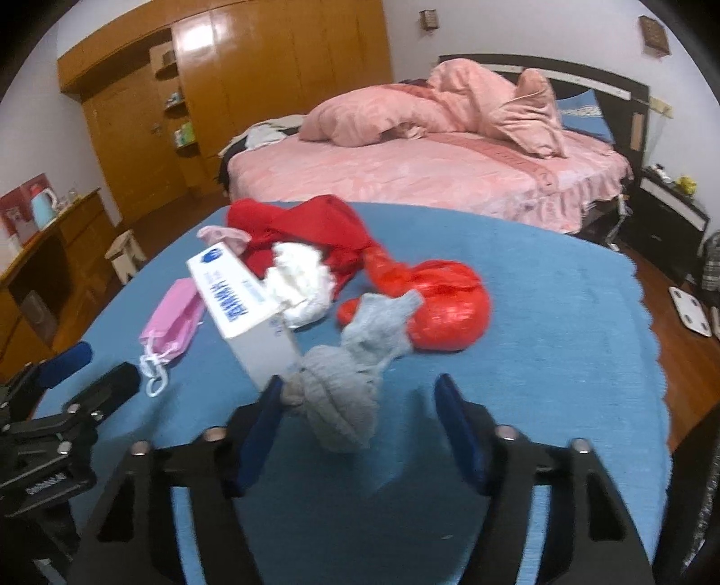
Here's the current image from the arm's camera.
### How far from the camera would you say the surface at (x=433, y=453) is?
117 millimetres.

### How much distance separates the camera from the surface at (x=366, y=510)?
101 millimetres.

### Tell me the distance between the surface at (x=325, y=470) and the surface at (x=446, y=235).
219 millimetres.

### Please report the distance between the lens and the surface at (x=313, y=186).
517 millimetres.

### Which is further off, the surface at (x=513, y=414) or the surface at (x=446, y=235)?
The surface at (x=446, y=235).

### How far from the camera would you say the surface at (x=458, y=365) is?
151 millimetres.

